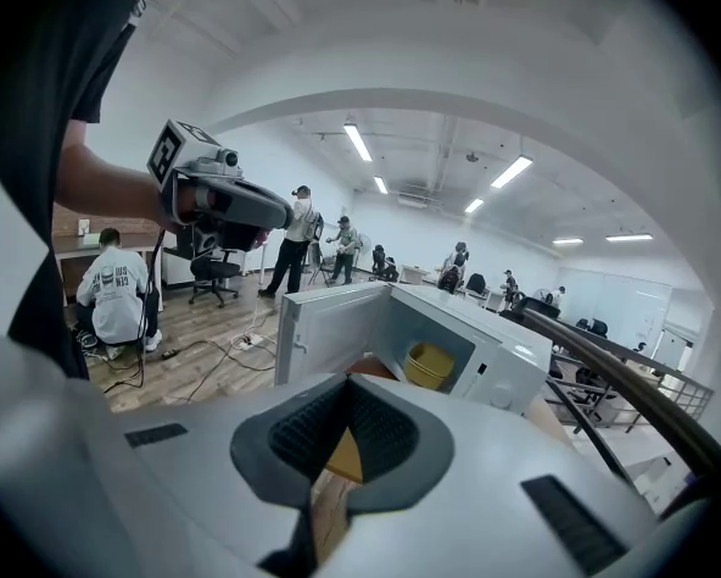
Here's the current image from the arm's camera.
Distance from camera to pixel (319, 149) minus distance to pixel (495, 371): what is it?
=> Approx. 3.41 meters
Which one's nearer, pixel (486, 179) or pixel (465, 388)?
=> Pixel (465, 388)
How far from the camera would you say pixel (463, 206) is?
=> Approx. 5.26 meters
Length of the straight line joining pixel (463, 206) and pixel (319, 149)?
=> Approx. 4.65 meters
